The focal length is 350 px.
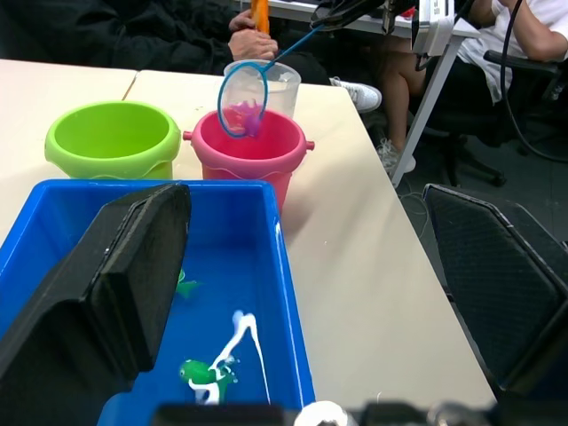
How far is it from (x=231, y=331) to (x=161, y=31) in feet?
2.94

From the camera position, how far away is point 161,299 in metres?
0.07

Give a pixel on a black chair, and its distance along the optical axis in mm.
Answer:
[498,275], 67 mm

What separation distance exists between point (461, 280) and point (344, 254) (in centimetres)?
27.8

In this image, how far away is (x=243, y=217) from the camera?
0.31 metres

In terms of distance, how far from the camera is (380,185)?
45.5 cm

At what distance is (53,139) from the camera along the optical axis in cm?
30.2

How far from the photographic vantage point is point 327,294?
0.31 meters

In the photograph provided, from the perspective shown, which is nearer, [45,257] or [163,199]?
[163,199]

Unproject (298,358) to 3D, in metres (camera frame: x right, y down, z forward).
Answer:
(0.007, 0.079, 0.188)

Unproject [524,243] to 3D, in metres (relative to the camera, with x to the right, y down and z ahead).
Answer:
(0.044, 0.006, 0.063)

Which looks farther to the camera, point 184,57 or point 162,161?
point 184,57

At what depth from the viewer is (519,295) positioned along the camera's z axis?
0.06m

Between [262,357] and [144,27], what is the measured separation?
0.93 meters

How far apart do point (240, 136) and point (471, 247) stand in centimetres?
30.6

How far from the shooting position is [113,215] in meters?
0.07

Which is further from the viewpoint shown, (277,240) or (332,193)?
(332,193)

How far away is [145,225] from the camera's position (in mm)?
67
